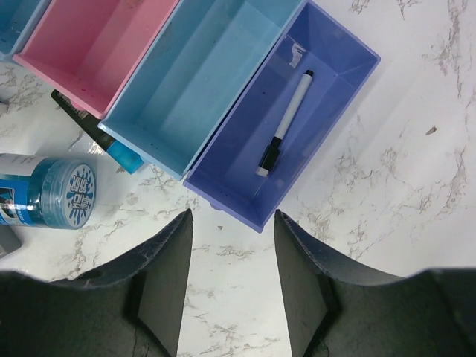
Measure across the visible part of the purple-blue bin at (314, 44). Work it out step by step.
Real size ≈ 16.7 cm
Edges: (218, 208), (344, 28)
Apparent size = √((344 - 218)² + (208 - 28)²) = 220 px
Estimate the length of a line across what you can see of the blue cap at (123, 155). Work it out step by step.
Real size ≈ 3.3 cm
Edges: (112, 144), (138, 168)
Apparent size = √((138 - 112)² + (168 - 144)²) = 35 px
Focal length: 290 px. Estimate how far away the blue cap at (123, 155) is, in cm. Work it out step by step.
Distance = focal length × real size / apparent size = 290 × 3.3 / 35 = 27.3 cm
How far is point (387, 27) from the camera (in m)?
0.288
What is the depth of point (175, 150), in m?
0.292
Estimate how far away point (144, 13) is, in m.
0.272
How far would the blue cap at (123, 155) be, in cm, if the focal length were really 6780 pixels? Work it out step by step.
Distance = focal length × real size / apparent size = 6780 × 3.3 / 35 = 639.3 cm
